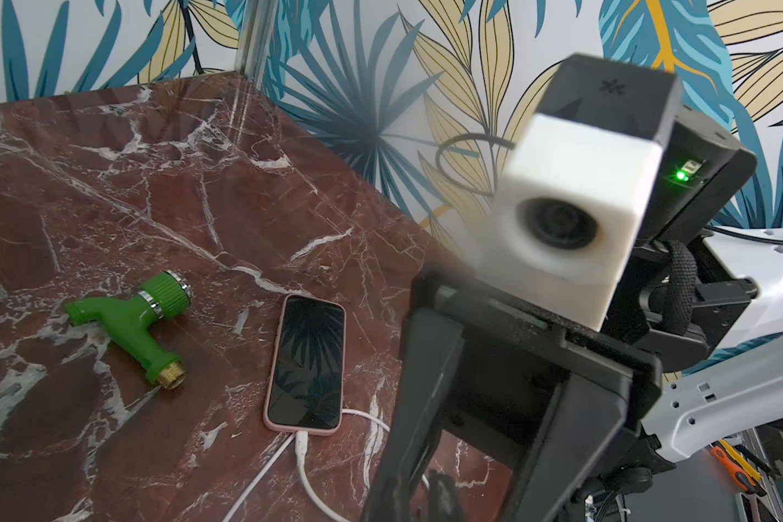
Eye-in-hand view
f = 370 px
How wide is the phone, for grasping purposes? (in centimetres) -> 7.5 cm.
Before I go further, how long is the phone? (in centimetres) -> 15.0 cm.
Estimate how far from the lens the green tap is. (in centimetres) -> 31.7 cm.
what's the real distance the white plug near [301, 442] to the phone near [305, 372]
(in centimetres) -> 6.8 cm.
